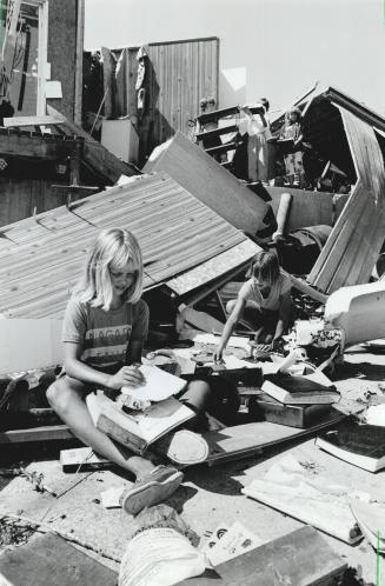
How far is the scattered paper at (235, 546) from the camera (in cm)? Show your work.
Opposite edges: (207, 559), (257, 536)
Actual span ≈ 25.5 cm
Span in the image = √((257 − 207)² + (559 − 536)²) = 55 px
Focal length ≈ 540 px
Depth = focal length × actual span / span in the image = 540 × 25.5 / 55 = 250.4 cm
